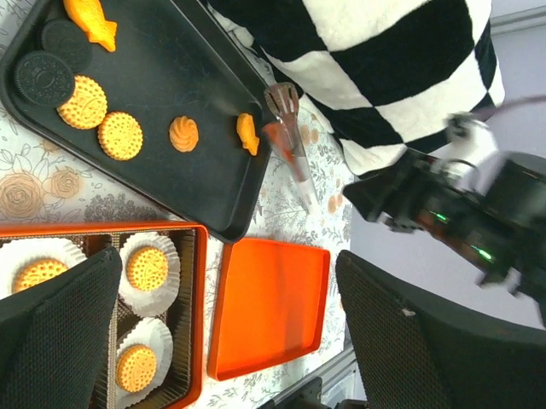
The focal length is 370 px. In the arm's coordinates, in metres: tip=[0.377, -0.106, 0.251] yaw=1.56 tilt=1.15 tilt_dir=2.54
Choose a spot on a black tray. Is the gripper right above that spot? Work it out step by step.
Black tray: pixel (178, 72)
Spot straight below the gripper: (31, 231)
Offset right in the image ~ 0.185 m
Offset up in the image ~ 0.178 m
Image right, in the arm's axes = (cos(yaw), sin(yaw)) = (cos(1.56), sin(1.56)) = (0.011, 1.000)
Image up, in the arm's axes = (-sin(yaw), cos(yaw)) = (-1.000, 0.011)
Move = offset right * image right + offset up * image up = 0.185 * (0.011, 1.000) + 0.178 * (-1.000, 0.011) = (-0.176, 0.187) m
Goal = tip + move = (0.377, -0.106) + (-0.176, 0.187) = (0.201, 0.081) m
Distance to move = sqrt((-0.176)**2 + 0.187**2) = 0.257 m
Lined up (within 0.02 m)? 0.257 >= 0.02, so no
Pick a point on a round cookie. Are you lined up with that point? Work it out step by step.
Round cookie: pixel (83, 111)
Spot straight below the gripper: (31, 231)
Offset right in the image ~ 0.060 m
Offset up in the image ~ 0.106 m
Image right, in the arm's axes = (cos(yaw), sin(yaw)) = (cos(1.56), sin(1.56)) = (0.011, 1.000)
Image up, in the arm's axes = (-sin(yaw), cos(yaw)) = (-1.000, 0.011)
Move = offset right * image right + offset up * image up = 0.060 * (0.011, 1.000) + 0.106 * (-1.000, 0.011) = (-0.105, 0.061) m
Goal = tip + move = (0.377, -0.106) + (-0.105, 0.061) = (0.272, -0.045) m
Distance to move = sqrt((-0.105)**2 + 0.061**2) = 0.121 m
Lined up (within 0.02 m)? 0.121 >= 0.02, so no
